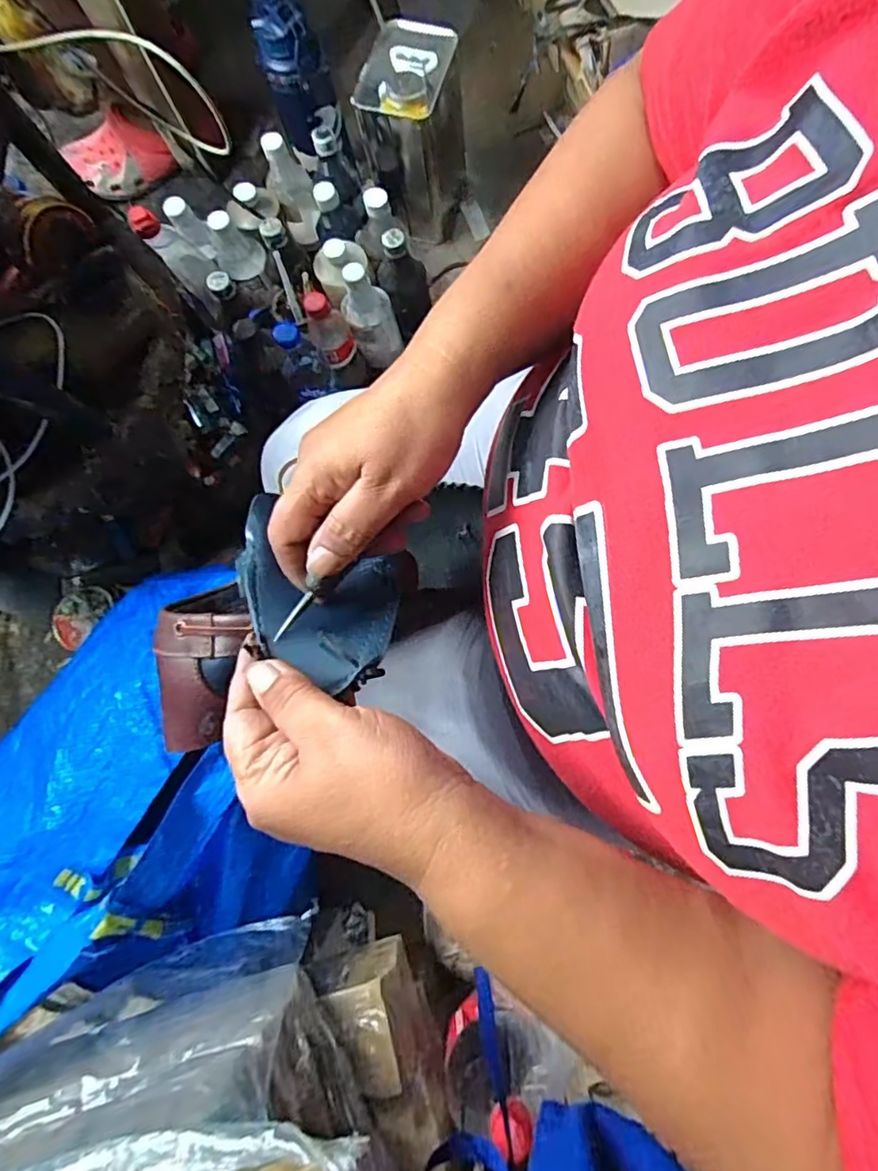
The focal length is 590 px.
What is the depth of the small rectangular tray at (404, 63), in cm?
78.6
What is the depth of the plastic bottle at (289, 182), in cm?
87.3
